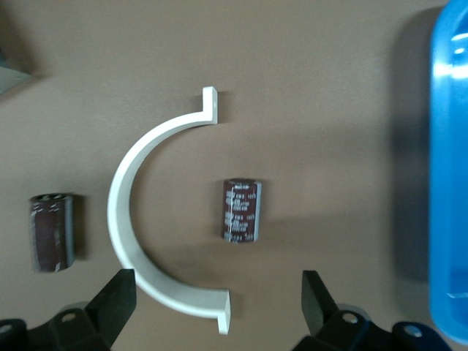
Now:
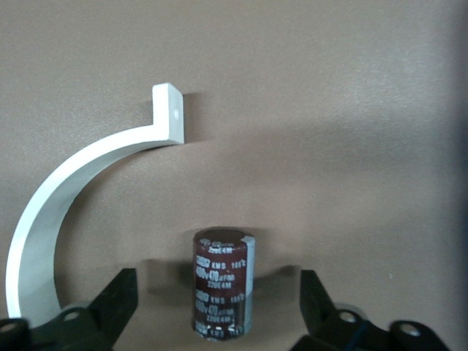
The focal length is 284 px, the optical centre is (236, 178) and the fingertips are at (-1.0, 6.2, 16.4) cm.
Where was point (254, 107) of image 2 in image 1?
[263, 101]
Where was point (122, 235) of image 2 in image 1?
[175, 183]
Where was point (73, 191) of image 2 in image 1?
[146, 153]
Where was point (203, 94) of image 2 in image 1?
[230, 92]
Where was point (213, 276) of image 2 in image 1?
[236, 202]
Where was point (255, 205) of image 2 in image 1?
[262, 164]
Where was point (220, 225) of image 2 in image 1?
[239, 177]
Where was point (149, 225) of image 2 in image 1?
[192, 176]
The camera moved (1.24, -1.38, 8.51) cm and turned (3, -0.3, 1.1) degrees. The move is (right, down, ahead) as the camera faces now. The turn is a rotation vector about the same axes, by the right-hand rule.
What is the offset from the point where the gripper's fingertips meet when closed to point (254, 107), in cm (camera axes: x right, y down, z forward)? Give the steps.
Match in image 1: (263, 101)
Lens distortion: small
Corrected for the turn = (263, 101) rotated by (-3, 0.3, -1.1) degrees = (263, 116)
Disparity in x = 263 - 254 = 9 px, too small to triangulate
Estimated depth ≈ 14.4 cm
Right of the camera = (x - centre x) * depth / focal length = (254 - 236) * 14.4 / 284 = 0.9 cm
Down from the camera = (y - centre y) * depth / focal length = (107 - 178) * 14.4 / 284 = -3.6 cm
Offset = (right, down, depth) - fingertips = (0.9, -3.6, 14.4) - (-1.0, 6.2, 16.4) = (1.9, -9.8, -2.0) cm
Would the fingertips close on that exact spot? no
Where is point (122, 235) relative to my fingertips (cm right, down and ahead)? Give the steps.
Match in image 1: (175, 183)
Lens distortion: small
Corrected for the turn = (175, 183) rotated by (-3, 0.3, -1.1) degrees = (177, 199)
Disparity in x = 177 - 122 = 55 px
Pixels from centre = 177 - 236 = -59 px
Depth = (focal length * move right - pixels from centre * move ahead) / disparity = (284 * 1.24 - (-59) * 8.51) / 55 = (352.16 - (-502.09)) / 55 = 854.25 / 55 = 15.5 cm
Right of the camera = (x - centre x) * depth / focal length = (122 - 236) * 15.5 / 284 = -6.2 cm
Down from the camera = (y - centre y) * depth / focal length = (235 - 178) * 15.5 / 284 = 3.1 cm
Offset = (right, down, depth) - fingertips = (-6.2, 3.1, 15.5) - (-1.0, 6.2, 16.4) = (-5.2, -3.1, -0.9) cm
Would the fingertips close on that exact spot? no
